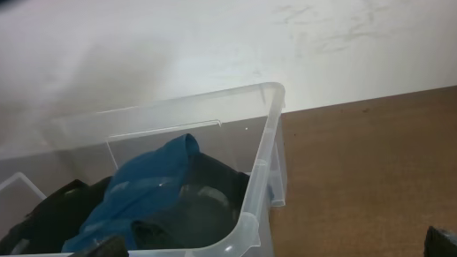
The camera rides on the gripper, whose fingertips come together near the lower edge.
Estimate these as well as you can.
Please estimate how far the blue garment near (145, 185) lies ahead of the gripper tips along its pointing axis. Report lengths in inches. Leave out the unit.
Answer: 8.4
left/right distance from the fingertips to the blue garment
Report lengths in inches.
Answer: 5.6 left
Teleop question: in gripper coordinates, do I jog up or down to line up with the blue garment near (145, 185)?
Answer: down
